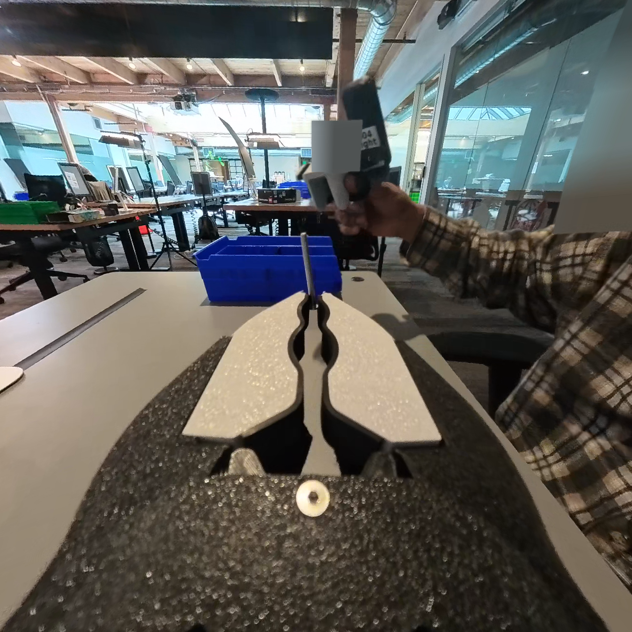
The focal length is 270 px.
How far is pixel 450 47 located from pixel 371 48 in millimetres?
1066

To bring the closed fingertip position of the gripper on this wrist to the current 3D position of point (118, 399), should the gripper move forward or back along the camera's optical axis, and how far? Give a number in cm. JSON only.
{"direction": "forward", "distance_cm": 16.6}

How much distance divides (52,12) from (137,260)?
10.017ft

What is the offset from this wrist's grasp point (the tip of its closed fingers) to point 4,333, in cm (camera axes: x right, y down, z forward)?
(-52.0, 4.0, 29.9)

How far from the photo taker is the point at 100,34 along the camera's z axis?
10.522 ft

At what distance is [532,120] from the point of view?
6.937ft

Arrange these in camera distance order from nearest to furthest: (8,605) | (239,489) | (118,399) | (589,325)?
(239,489) < (8,605) < (589,325) < (118,399)

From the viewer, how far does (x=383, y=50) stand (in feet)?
15.874

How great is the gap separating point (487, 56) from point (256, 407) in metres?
3.999

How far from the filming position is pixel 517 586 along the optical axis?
4.0 cm

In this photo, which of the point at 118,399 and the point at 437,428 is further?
the point at 118,399

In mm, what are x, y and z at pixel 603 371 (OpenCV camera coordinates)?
(279, 54, 257)

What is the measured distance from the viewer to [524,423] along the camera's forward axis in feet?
1.110

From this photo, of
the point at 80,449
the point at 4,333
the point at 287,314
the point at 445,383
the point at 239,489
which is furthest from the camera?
the point at 4,333

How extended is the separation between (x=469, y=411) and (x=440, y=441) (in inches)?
0.56

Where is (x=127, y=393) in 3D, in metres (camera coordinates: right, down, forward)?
(-0.226, 0.093, 0.319)

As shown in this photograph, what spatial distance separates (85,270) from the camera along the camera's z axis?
3207 mm

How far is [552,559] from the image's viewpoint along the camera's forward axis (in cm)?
4.6

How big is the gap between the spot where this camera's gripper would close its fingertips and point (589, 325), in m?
0.313

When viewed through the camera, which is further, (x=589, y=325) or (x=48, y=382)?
(x=48, y=382)

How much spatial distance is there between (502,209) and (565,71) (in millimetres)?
965

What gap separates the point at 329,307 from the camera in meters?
0.113

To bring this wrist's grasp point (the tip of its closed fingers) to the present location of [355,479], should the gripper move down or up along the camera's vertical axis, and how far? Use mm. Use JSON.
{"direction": "down", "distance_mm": 42}

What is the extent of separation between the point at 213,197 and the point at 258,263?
394.6cm

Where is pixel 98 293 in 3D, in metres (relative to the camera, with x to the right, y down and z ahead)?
(-0.500, -0.053, 0.609)

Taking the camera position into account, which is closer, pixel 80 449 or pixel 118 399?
pixel 80 449

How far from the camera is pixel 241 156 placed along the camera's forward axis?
207.0 centimetres
